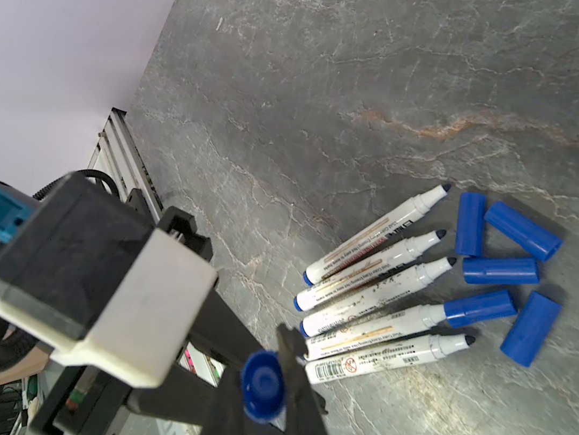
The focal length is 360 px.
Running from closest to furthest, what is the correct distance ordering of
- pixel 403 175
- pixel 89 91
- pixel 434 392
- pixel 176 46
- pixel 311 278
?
pixel 434 392 < pixel 403 175 < pixel 311 278 < pixel 176 46 < pixel 89 91

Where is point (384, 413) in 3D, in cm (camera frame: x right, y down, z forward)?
(6.0, 11.8, 25.5)

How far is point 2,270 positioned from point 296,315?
25.4 centimetres

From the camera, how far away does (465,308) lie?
0.712ft

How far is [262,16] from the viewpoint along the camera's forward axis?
386 mm

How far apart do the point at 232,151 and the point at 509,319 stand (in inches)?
11.09

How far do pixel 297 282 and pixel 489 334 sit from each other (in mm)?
141

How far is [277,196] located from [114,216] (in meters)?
0.256

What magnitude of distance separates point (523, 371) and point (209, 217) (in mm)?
301

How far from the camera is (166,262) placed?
90mm

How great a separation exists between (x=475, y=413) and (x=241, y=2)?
16.93 inches

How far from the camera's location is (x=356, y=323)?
0.899 ft

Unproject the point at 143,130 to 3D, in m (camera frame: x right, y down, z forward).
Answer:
(-0.234, -0.131, 0.549)

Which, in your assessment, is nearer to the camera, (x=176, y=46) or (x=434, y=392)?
(x=434, y=392)

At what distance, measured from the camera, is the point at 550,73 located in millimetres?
209

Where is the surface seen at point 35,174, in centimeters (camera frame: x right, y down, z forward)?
(-49.6, -7.8, 65.7)

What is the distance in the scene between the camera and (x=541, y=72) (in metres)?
0.212

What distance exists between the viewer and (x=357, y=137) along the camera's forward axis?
289 millimetres

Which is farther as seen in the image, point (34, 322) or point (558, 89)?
point (558, 89)

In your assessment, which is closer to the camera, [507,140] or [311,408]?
[311,408]

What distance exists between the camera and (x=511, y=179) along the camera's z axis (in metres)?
0.218

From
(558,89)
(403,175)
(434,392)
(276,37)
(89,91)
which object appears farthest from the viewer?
(89,91)

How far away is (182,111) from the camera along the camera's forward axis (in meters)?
0.477
